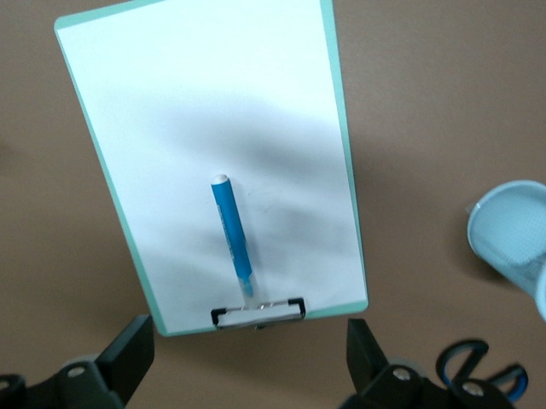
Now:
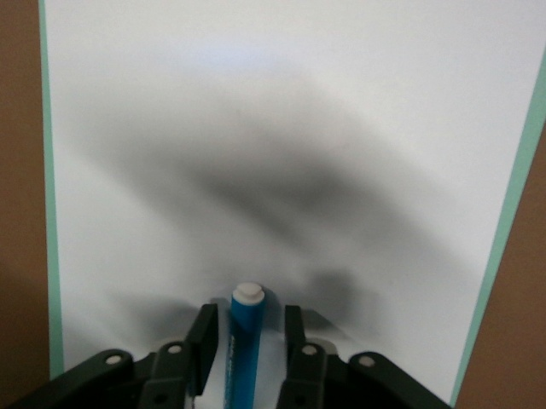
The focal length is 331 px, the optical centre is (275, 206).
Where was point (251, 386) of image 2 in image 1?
[238, 229]
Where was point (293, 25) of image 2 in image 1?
[191, 31]
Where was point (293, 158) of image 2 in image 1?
[217, 99]
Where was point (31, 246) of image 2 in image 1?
[104, 194]
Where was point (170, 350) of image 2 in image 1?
on the gripper
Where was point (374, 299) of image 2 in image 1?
[288, 161]
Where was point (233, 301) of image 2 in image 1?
[212, 184]
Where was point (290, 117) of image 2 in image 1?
[207, 78]
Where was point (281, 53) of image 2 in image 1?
[190, 47]
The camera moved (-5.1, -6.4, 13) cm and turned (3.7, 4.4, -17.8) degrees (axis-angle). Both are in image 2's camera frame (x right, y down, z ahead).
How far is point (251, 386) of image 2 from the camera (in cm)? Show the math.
Match in image 1: (238, 229)
Lens distortion: small
Without the rotation = (238, 229) rotated by (-3.7, -4.4, 17.8) degrees = (203, 234)
Disparity in y = 234 - 386 = -152 px
Pixels from centre = 234 - 206 = 28 px
Depth = (focal length × move down - pixels from centre × move ahead) / disparity = (331 × (-6.4) - 28 × 13) / (-152) = (-2118.4 - 364) / (-152) = -2482.4 / (-152) = 16.3 cm
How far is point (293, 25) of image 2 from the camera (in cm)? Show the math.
Match in image 1: (191, 31)
Lens distortion: small
Without the rotation = (191, 31) rotated by (-3.7, -4.4, 17.8) degrees = (221, 34)
Disparity in x = 221 - 293 = -72 px
Pixels from centre = 221 - 275 = -54 px
Depth = (focal length × move right - pixels from centre × move ahead) / disparity = (331 × (-5.1) - (-54) × 13) / (-72) = (-1688.1 - (-702)) / (-72) = -986.1 / (-72) = 13.7 cm
